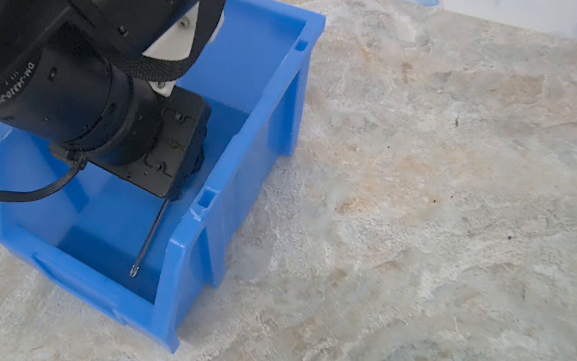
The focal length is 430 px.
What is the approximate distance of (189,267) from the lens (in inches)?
10.43

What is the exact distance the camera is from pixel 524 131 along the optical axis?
0.437 metres

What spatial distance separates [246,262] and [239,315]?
1.63 inches

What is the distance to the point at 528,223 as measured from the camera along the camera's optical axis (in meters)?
0.380

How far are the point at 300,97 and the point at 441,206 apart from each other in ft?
0.495

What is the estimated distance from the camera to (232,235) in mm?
345

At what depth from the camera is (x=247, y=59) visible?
379 millimetres

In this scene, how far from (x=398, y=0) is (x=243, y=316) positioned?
1.323 ft

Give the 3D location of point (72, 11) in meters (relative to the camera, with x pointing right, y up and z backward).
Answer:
(-0.085, 0.062, -0.161)

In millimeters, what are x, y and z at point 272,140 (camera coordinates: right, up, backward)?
(-16, 30, -350)

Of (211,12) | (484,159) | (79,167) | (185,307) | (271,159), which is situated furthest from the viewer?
(484,159)

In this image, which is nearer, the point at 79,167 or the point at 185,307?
the point at 79,167

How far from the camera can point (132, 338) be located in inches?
11.77

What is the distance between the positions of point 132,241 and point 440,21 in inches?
16.18

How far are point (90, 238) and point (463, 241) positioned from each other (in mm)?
309

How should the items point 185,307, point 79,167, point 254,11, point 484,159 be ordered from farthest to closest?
1. point 484,159
2. point 254,11
3. point 185,307
4. point 79,167

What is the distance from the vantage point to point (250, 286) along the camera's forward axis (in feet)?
1.080

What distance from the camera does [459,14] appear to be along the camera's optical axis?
530 millimetres

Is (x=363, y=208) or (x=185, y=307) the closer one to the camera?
(x=185, y=307)

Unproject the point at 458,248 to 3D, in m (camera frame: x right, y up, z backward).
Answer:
(0.134, -0.053, -0.362)

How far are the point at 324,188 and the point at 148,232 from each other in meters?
0.159

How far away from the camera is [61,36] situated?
0.175 metres

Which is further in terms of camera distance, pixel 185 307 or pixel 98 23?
pixel 185 307
